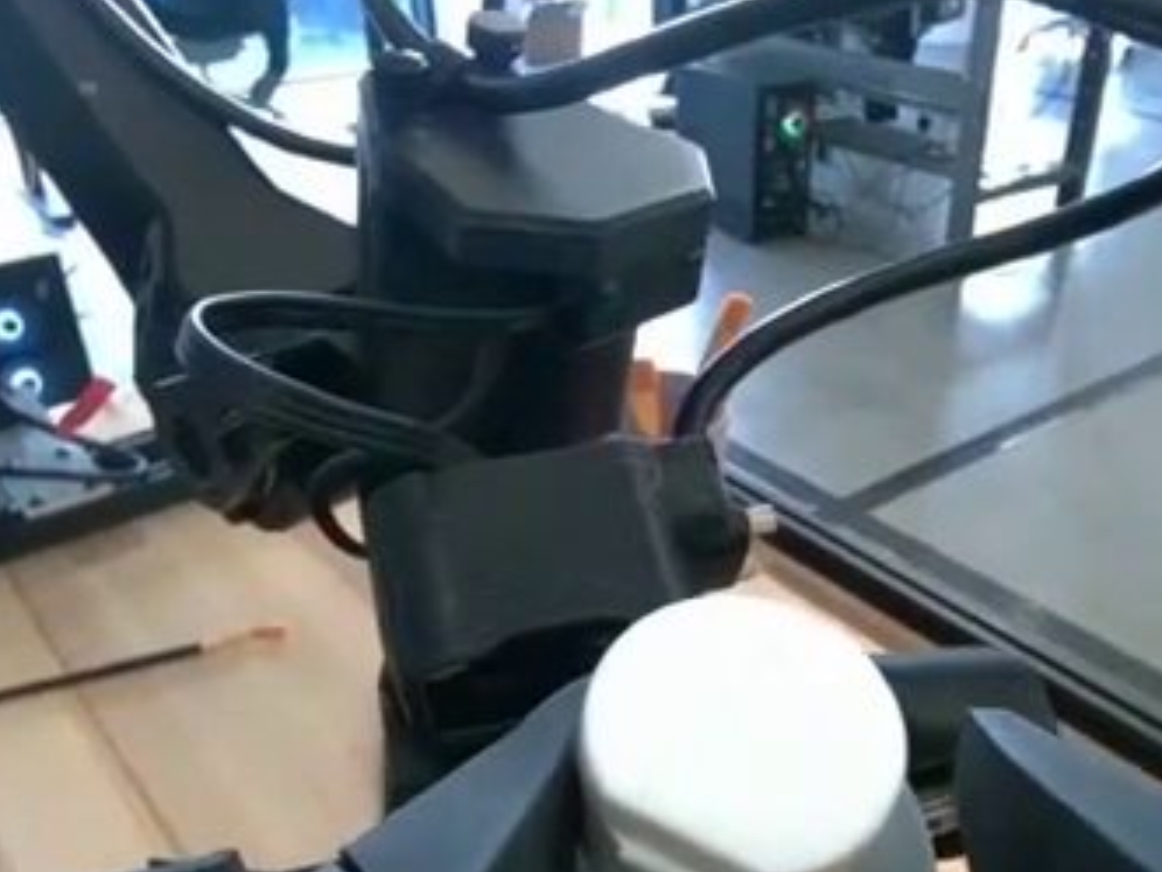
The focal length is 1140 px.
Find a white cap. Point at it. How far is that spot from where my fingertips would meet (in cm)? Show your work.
Where the fingertips would meet: pixel (797, 769), depth ≈ 10.9 cm
White cap: pixel (743, 754), depth ≈ 9.0 cm
Ahead = object depth − fingertip depth = 9.0 − 10.9 = -1.9 cm
Right of the fingertips ≈ -0.6 cm
Down from the fingertips ≈ -0.4 cm
Straight-line distance = √(ahead² + right² + down²) = √((-1.9)² + (-0.6)² + (-0.4)²) = 2.0 cm
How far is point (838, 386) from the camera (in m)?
2.817
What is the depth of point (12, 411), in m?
0.696
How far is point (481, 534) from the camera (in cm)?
17.4
